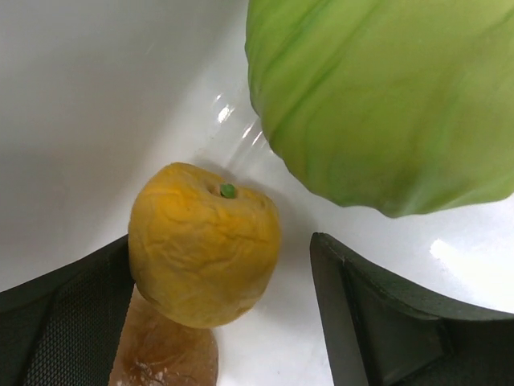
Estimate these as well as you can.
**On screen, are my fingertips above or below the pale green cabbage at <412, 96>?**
below

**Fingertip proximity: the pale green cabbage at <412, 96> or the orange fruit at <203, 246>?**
the orange fruit

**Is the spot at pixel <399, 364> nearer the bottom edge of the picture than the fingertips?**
yes

